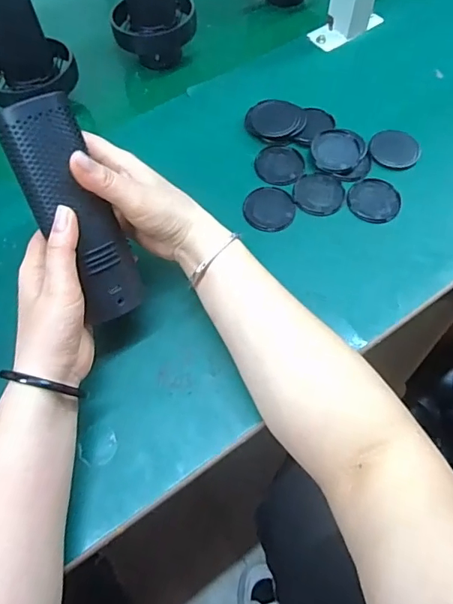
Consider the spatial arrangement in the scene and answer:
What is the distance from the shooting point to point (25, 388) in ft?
1.069

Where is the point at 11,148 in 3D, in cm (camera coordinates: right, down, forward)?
(-14.5, -10.4, 31.6)

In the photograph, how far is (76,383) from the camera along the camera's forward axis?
35.5 centimetres

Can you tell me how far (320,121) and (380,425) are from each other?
1.036ft

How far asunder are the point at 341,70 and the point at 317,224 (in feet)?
0.739

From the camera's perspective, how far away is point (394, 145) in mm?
499

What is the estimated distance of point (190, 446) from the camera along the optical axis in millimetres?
396

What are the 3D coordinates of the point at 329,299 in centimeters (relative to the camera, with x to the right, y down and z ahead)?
(9.2, -0.4, 44.5)

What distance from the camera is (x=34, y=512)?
1.037ft

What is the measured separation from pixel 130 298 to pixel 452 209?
0.328m

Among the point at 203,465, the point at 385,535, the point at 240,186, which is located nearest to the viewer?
the point at 385,535

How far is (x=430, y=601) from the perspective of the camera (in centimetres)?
25.8

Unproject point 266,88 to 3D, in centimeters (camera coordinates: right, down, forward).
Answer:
(4.6, -24.7, 54.2)

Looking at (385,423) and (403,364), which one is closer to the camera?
(385,423)

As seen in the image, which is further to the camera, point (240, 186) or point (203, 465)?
point (240, 186)

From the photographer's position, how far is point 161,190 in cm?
35.7

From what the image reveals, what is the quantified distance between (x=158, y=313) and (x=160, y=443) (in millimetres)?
105

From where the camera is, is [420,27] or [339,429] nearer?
[339,429]

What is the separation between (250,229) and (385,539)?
10.61 inches

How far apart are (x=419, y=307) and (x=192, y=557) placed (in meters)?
0.789

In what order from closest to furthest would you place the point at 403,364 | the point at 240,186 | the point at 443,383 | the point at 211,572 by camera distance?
the point at 240,186 → the point at 403,364 → the point at 443,383 → the point at 211,572

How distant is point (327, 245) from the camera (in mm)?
465

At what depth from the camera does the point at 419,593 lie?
0.269 meters
